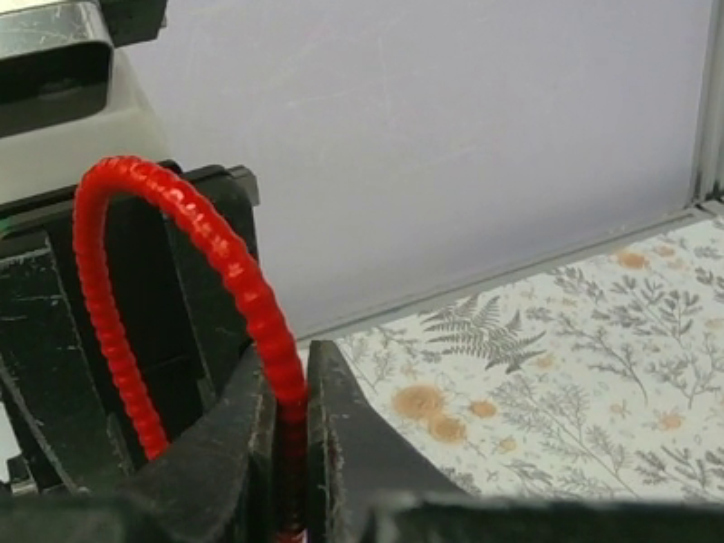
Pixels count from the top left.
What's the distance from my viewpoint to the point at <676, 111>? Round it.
around 91 cm
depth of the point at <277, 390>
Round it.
around 11 cm
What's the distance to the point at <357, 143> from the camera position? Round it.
around 79 cm
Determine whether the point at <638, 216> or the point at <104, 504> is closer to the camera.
the point at <104, 504>
